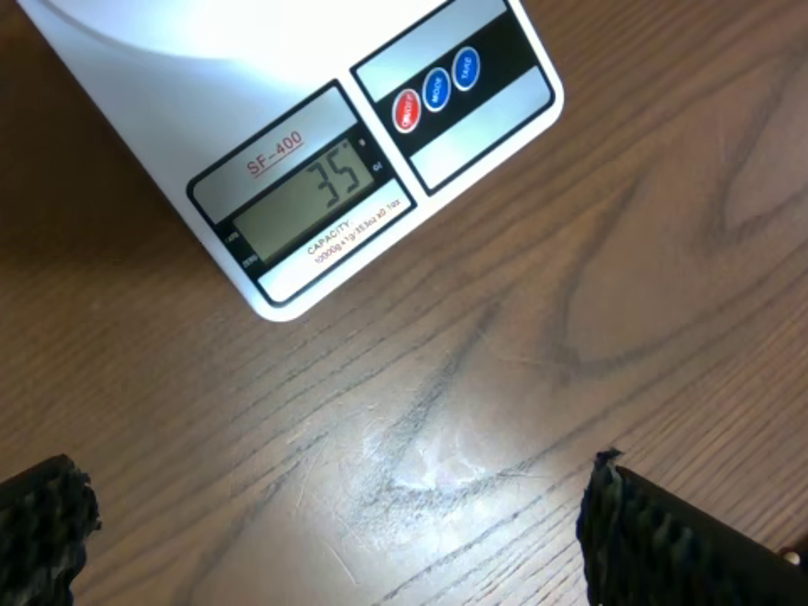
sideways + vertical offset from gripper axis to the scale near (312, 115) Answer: left: 0.4 inches, up: 1.8 inches
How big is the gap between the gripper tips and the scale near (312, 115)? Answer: 5.6 inches
